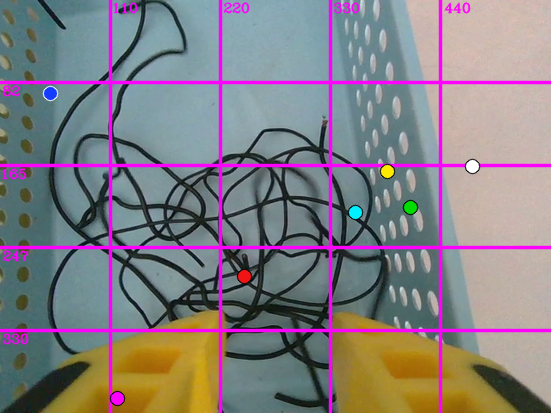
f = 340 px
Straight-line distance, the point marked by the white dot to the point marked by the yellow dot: 7.8 cm.
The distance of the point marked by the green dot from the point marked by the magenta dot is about 11.2 cm.
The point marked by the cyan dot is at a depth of 19.1 cm.
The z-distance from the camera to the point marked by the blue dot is 21.9 cm.
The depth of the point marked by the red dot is 19.1 cm.
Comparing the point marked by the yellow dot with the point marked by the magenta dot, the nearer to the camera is the point marked by the magenta dot.
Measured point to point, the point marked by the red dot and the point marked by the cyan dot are 7.2 cm apart.
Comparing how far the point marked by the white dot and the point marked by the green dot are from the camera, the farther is the point marked by the white dot.
